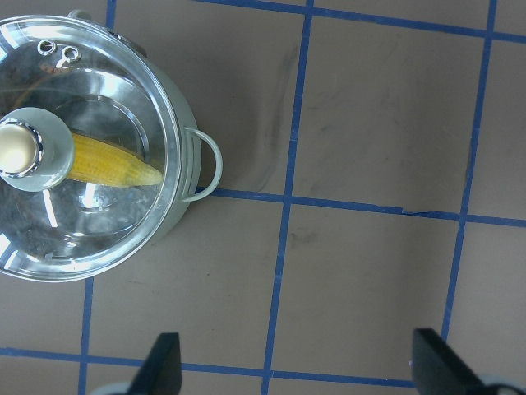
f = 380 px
**I need to point straight at the lid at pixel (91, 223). How much left/right, how much up/down, in millimeters? Return JSON. Count right and up as positive.**
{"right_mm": -202, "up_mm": 6}

**In your own frame, how far and which ways do you need to move to touch the corn, in millimeters? Return JSON. Positive means right and up and forward.**
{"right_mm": -160, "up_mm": 73, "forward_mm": 246}

